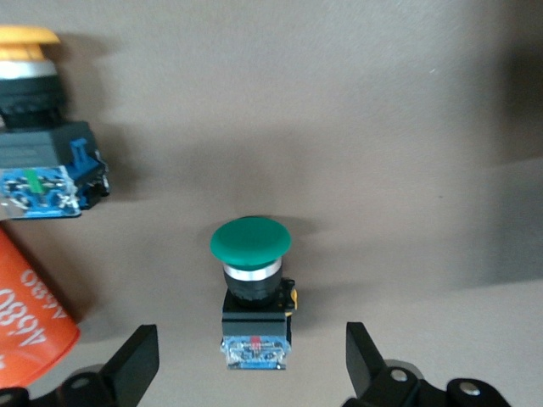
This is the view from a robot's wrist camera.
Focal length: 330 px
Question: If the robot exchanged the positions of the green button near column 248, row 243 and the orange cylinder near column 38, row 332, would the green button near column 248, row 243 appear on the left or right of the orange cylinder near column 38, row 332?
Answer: Left.

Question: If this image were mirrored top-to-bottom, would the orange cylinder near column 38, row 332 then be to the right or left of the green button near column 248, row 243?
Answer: Left.

